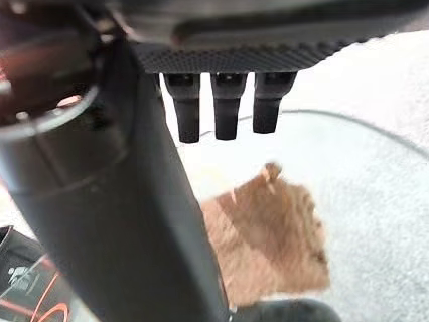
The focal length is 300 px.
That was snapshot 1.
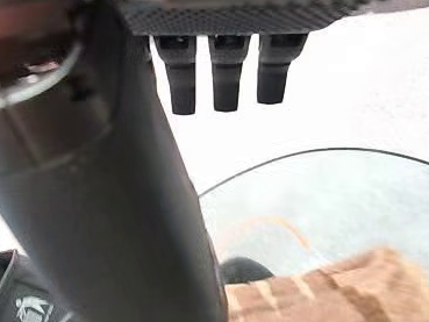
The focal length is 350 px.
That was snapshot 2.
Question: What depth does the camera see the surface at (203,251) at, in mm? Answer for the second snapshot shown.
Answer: 94 millimeters

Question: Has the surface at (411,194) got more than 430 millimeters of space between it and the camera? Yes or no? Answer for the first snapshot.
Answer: Yes

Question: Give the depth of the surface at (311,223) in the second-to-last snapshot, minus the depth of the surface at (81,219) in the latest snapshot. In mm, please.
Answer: 125 millimeters

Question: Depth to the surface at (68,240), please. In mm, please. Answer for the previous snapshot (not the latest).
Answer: 61 millimeters

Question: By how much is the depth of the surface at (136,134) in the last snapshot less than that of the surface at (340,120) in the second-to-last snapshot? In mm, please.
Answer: 742 millimeters

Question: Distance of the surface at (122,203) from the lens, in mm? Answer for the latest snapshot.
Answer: 68 millimeters

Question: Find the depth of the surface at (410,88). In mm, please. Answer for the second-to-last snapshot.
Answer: 724 millimeters

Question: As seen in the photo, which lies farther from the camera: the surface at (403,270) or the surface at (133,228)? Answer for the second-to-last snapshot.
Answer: The surface at (403,270)

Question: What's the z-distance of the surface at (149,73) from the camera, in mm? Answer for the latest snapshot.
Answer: 70 millimeters

